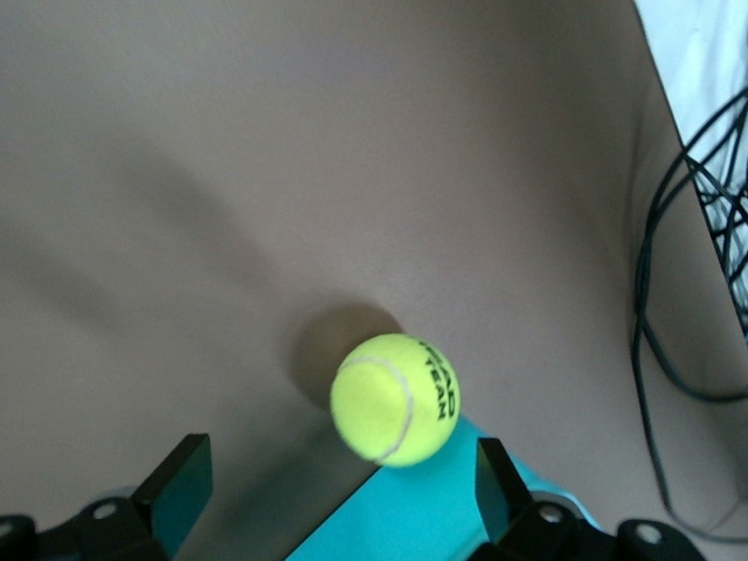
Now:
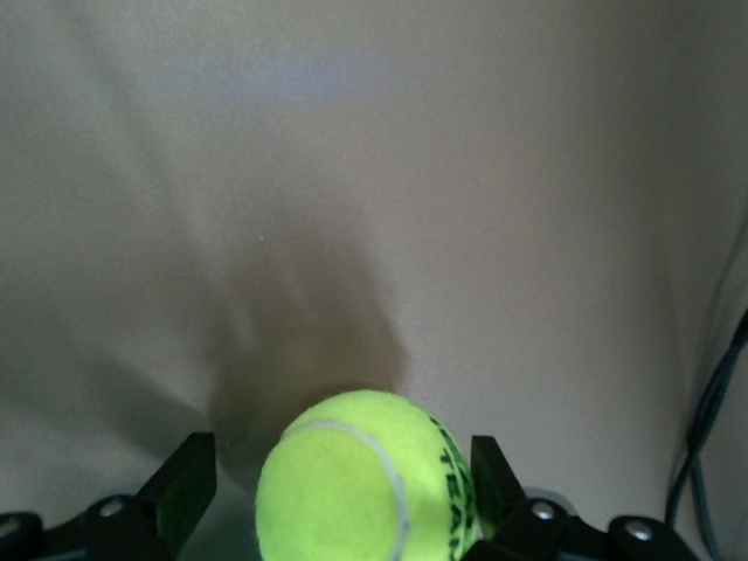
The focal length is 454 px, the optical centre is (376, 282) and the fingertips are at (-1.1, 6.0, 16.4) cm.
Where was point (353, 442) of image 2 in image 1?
[375, 365]
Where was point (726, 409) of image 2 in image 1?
[655, 266]
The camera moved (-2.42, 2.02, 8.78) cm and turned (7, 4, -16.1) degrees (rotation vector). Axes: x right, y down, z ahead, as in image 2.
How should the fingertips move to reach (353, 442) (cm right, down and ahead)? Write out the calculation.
Match in image 1: (375, 365)
Lens distortion: small
With the camera's turn undone = (375, 365) rotated by (-7, -4, 16.1) degrees = (311, 415)
Parallax in x = 311 - 353 = -42 px
Pixels from centre = 311 - 376 = -65 px
Depth = (focal length · move right - pixels from centre · move ahead) / parallax = (454 · (-2.42) - (-65) · 8.78) / (-42) = (-1098.68 - (-570.7)) / (-42) = -527.98 / (-42) = 12.6 cm
Right of the camera = (x - centre x) · depth / focal length = (353 - 376) · 12.6 / 454 = -0.6 cm
Down from the camera = (y - centre y) · depth / focal length = (442 - 282) · 12.6 / 454 = 4.4 cm
From the fingertips = (right, down, depth) - fingertips = (-0.6, 4.4, 12.6) - (-1.1, 6.0, 16.4) = (0.5, -1.6, -3.8) cm
Between the fingers? no
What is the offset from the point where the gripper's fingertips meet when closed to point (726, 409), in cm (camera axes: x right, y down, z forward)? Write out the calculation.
Match in image 1: (655, 266)
Lens distortion: small
With the camera's turn undone = (655, 266) rotated by (-7, -4, 16.1) degrees = (603, 392)
Parallax in x = 603 - 726 = -123 px
Pixels from centre = 603 - 376 = 227 px
Depth = (focal length · move right - pixels from centre · move ahead) / parallax = (454 · (-2.42) - 227 · 8.78) / (-123) = (-1098.68 - 1993.06) / (-123) = -3091.74 / (-123) = 25.1 cm
Right of the camera ≈ 19.6 cm
Down from the camera ≈ 7.1 cm
From the fingertips = (right, down, depth) - fingertips = (19.6, 7.1, 25.1) - (-1.1, 6.0, 16.4) = (20.7, 1.1, 8.7) cm
Between the fingers? no
